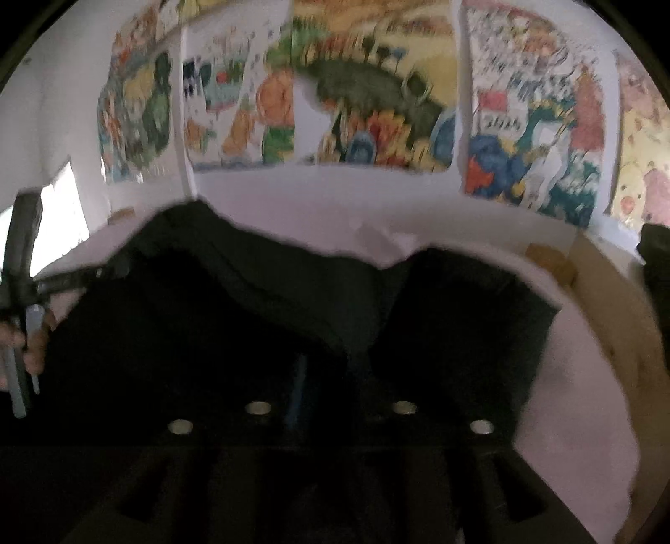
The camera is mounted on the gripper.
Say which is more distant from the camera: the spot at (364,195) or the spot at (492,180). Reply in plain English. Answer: The farther one is the spot at (364,195).
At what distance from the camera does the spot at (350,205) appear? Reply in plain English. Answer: That's 0.437 m.
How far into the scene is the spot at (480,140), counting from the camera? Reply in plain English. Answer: The depth is 0.312 m.
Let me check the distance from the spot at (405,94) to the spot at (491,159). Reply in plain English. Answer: That's roughly 0.165 m.
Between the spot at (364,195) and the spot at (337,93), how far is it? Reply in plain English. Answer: I get 0.183 m.
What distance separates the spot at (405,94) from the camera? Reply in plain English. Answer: Approximately 0.315 m.
